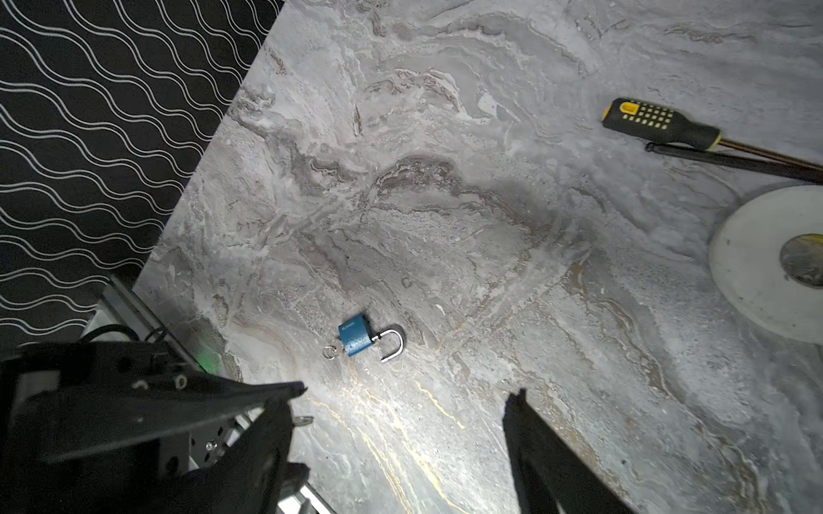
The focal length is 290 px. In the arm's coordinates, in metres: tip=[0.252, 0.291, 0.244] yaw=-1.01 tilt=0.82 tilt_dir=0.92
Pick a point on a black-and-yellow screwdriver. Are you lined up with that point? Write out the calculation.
Black-and-yellow screwdriver: at (659, 121)
Where the gripper would land if lowered vertically: (470, 362)
Error right in the image ≈ 0.194 m
Error up in the image ≈ 0.205 m
Image right, in the arm's axes = (cos(yaw), sin(yaw)) = (cos(-1.01), sin(-1.01)) = (0.532, -0.847)
Image up, in the arm's axes = (-sin(yaw), cos(yaw)) = (0.847, 0.532)
Move = error right × image right + error up × image up = 0.194 × (0.532, -0.847) + 0.205 × (0.847, 0.532) = (0.277, -0.055) m
New position = tip + move = (0.252, 0.291) + (0.277, -0.055) = (0.529, 0.236) m
Length of the move = √(0.277² + (-0.055)²) = 0.282 m
Lined up (within 0.02 m)? 0.282 ≥ 0.02, so no
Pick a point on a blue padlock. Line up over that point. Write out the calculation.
Blue padlock: at (354, 340)
Where the gripper would land if lowered vertically: (470, 362)
Error right in the image ≈ -0.130 m
Error up in the image ≈ 0.022 m
Image right, in the arm's axes = (cos(yaw), sin(yaw)) = (cos(-1.01), sin(-1.01)) = (0.532, -0.847)
Image up, in the arm's axes = (-sin(yaw), cos(yaw)) = (0.847, 0.532)
Move = error right × image right + error up × image up = -0.130 × (0.532, -0.847) + 0.022 × (0.847, 0.532) = (-0.051, 0.122) m
New position = tip + move = (0.252, 0.291) + (-0.051, 0.122) = (0.201, 0.413) m
Length of the move = √((-0.051)² + 0.122²) = 0.132 m
Lined up before the move (within 0.02 m)? 0.132 ≥ 0.02, so no
